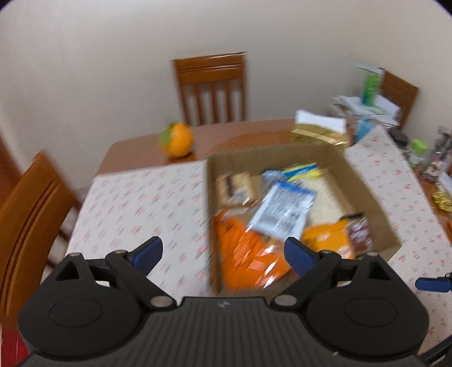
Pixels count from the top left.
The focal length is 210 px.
Would the blue-and-white packet go between two walls 100 mm apart? Return a boolean.
Answer: True
Which is closer to the camera if you compare the orange bag and the blue-and-white packet? Reply in plain English.
Answer: Depth-wise, of the orange bag and the blue-and-white packet, the nearer is the orange bag.
What distance separates the cherry-print cloth from the camera? No need to be exact. Reply in plain English.
Answer: In this image, the depth of the cherry-print cloth is roughly 376 mm.
From where this photo was taken, how far away is the orange-shaped toy? No need to be exact. Reply in plain English.
Answer: As far as I can tell, the orange-shaped toy is 445 mm from the camera.
